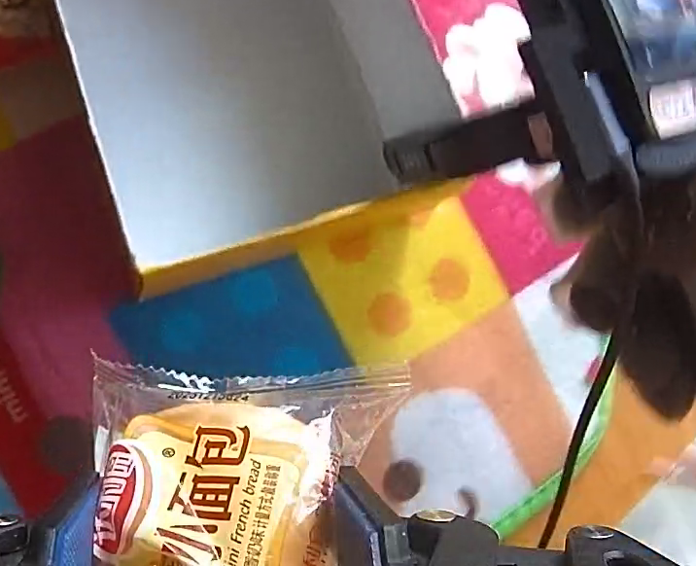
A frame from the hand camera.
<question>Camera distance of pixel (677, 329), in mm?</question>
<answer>around 239 millimetres</answer>
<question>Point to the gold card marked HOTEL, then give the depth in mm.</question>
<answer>gold card marked HOTEL not visible</answer>
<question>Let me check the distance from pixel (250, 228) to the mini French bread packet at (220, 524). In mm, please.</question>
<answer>around 255 millimetres</answer>
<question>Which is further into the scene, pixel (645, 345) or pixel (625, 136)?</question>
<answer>pixel (645, 345)</answer>
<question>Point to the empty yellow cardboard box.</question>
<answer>(238, 95)</answer>
